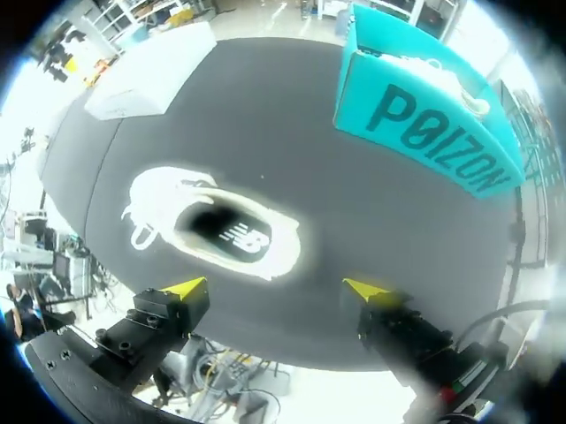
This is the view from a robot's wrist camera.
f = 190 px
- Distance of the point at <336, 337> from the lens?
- 0.234 meters
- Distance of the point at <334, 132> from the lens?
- 0.280 meters
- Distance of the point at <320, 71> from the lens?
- 0.304 meters
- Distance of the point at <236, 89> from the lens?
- 0.311 meters
